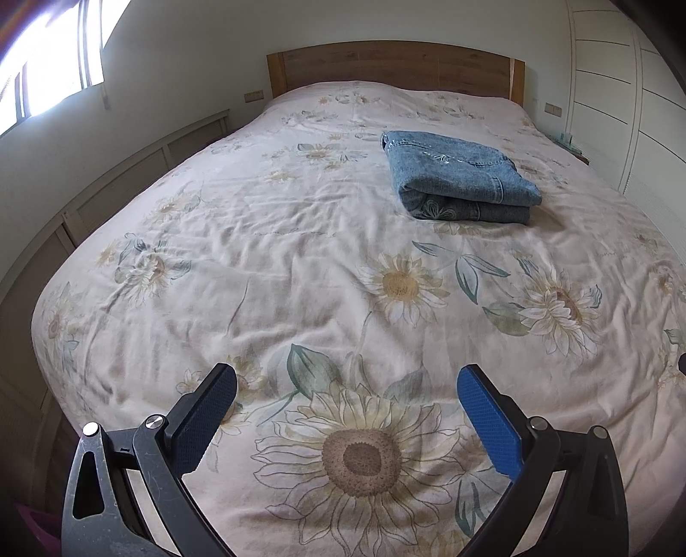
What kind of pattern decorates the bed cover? Large flowers with leaves
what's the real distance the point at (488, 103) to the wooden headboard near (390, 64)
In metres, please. ~0.711 meters.
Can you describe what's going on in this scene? An open two-jaw gripper is facing a bed in a room with pale walls and a bright window on the left. The bed has a light, printed cover and a wooden headboard at the far end. A folded piece of blue denim lies on top of the bed.
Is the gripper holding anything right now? No, it's empty
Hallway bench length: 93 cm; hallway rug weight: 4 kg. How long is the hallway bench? The hallway bench is 93 cm long.
